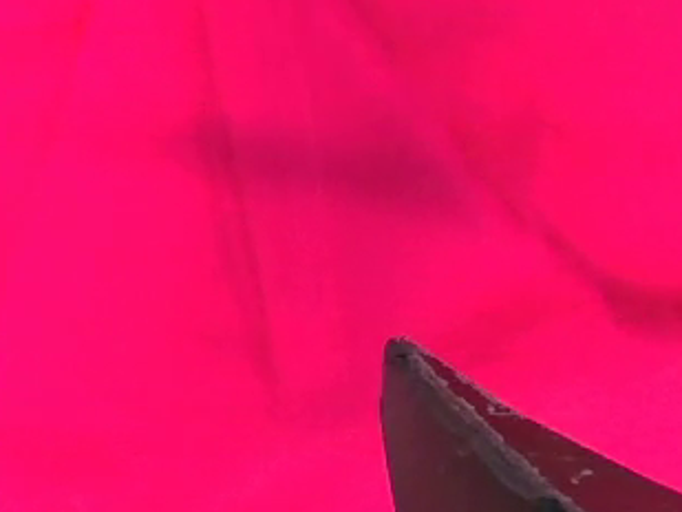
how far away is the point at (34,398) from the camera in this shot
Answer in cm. About 25.1 centimeters.
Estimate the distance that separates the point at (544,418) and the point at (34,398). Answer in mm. About 162 millimeters.
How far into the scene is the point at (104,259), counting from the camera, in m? About 0.243 meters.
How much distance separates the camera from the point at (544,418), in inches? About 11.4 inches.
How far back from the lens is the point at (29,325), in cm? About 24.4 centimeters.
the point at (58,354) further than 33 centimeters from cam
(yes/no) No.
